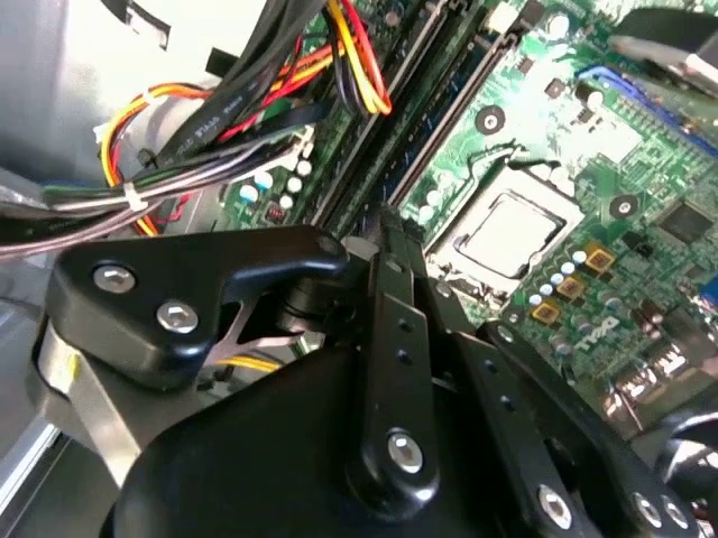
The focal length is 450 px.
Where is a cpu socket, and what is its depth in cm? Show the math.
Location: (517, 218)
Opposite edges: (466, 276), (548, 182)
Span in the image = √((548 - 466)² + (276 - 182)²) = 125 px
Real span ≈ 5.5 cm
Depth = focal length × real span / span in the image = 450 × 5.5 / 125 = 19.8 cm
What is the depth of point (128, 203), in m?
0.128
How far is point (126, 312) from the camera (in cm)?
6.7
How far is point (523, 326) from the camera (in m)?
0.235
